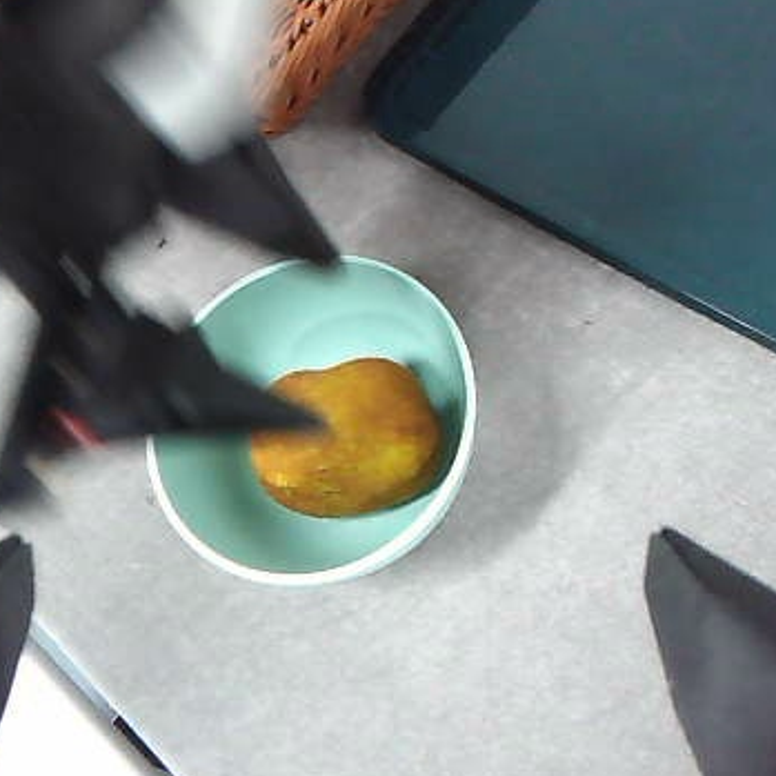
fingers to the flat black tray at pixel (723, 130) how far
Around 33.3 centimetres, I'd say.
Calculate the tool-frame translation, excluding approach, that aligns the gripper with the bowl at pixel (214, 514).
You'd move 4.6 centimetres to the left and 12.2 centimetres down.
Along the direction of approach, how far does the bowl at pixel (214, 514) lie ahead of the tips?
20.6 centimetres more.
